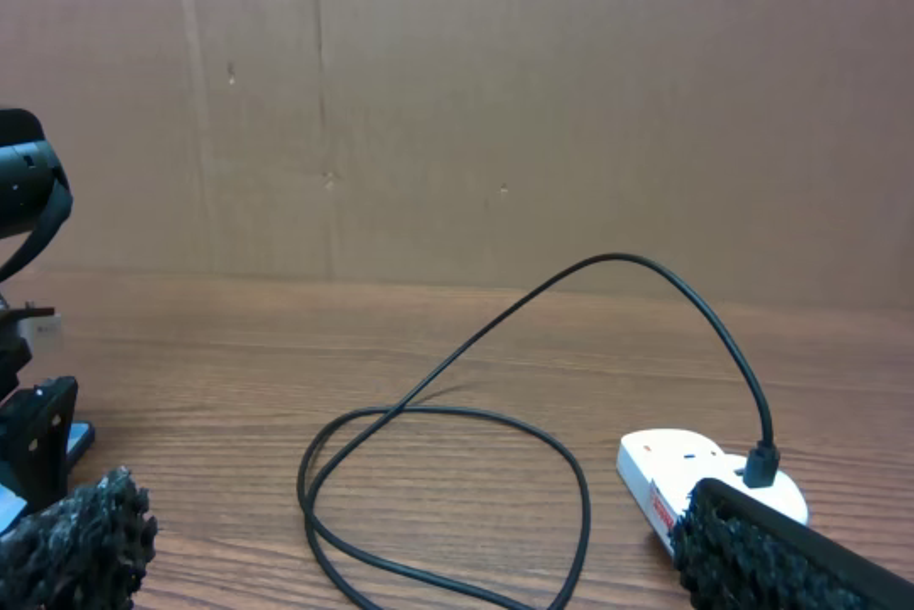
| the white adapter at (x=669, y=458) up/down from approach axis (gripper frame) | 15 centimetres down |
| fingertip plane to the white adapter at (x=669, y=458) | 19 centimetres |
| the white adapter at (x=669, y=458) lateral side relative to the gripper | right |
